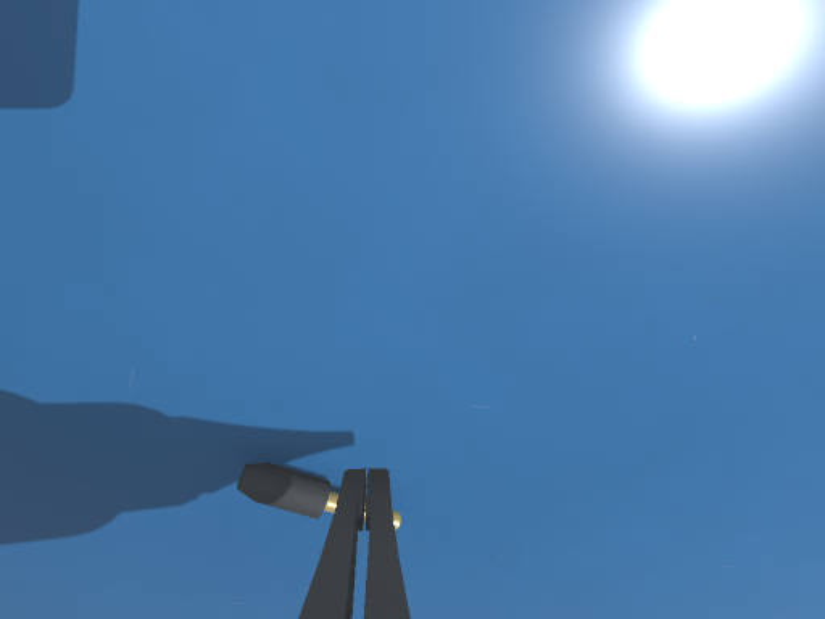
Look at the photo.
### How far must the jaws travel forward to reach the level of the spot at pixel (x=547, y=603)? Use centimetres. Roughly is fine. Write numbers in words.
two centimetres

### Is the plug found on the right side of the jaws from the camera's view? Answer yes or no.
no

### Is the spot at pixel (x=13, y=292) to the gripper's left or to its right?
left

